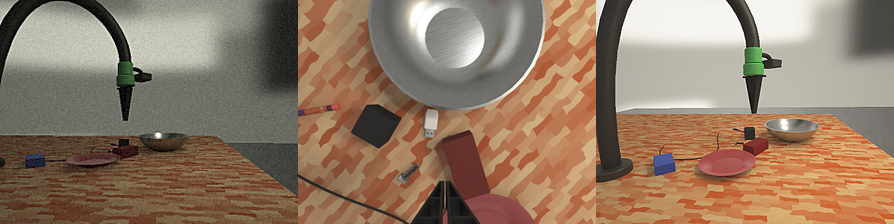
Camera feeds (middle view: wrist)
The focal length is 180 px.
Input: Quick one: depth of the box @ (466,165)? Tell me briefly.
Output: From the lens, the box @ (466,165) is about 23 cm away.
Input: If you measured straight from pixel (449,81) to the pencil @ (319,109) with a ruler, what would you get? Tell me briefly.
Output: Between pixel (449,81) and the pencil @ (319,109), the distance is 18 cm.
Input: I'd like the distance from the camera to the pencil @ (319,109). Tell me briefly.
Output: The estimated depth of the pencil @ (319,109) from the camera is 24 cm.
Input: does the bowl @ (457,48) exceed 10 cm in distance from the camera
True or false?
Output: true
